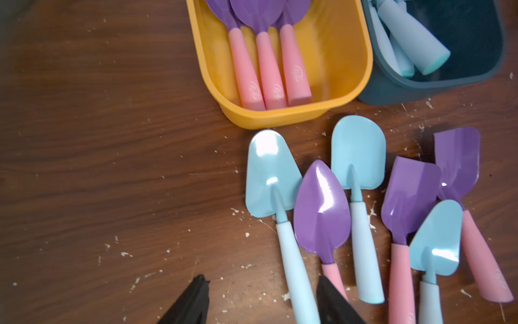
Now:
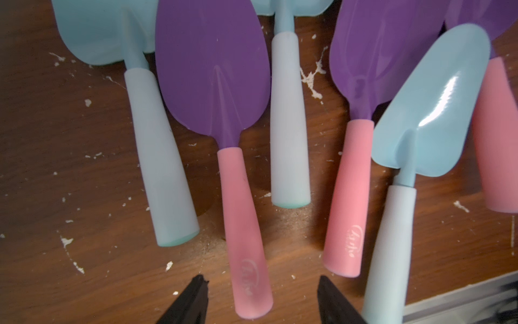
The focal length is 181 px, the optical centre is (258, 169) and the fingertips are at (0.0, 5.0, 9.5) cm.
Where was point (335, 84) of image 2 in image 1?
[383, 222]
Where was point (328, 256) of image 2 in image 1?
out of view
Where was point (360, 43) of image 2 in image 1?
[396, 203]
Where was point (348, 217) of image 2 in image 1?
[404, 307]
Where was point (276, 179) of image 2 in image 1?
[361, 285]
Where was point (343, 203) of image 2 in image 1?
[399, 298]
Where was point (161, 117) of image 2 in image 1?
[296, 248]
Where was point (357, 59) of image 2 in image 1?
[395, 210]
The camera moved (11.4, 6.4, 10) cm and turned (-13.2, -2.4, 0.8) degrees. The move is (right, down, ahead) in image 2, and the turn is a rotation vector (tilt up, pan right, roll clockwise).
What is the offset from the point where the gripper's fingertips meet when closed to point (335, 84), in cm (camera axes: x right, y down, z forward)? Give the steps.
Match in image 1: (383, 222)
Lens distortion: small, but non-square pixels can throw off triangulation
Depth: about 13.7 cm
Right of the camera: about 5.8 cm
Down from the camera: about -6.0 cm
From the fingertips = (right, down, depth) - fingertips = (5.8, -6.0, 13.7) - (0.0, 5.0, 9.5) = (5.8, -11.0, 4.2) cm
If I closed now, would that point be between the fingertips? no
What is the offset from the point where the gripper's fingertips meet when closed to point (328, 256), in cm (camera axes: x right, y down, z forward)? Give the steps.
Match in image 1: out of view, so can't triangulate
Depth: about 13.0 cm
Right of the camera: about 5.0 cm
Down from the camera: about 5.8 cm
From the fingertips = (right, down, depth) - fingertips = (5.0, 5.8, 13.0) - (0.0, 5.0, 9.5) = (5.0, 0.8, 3.5) cm
If I closed now, would that point be between the fingertips? no
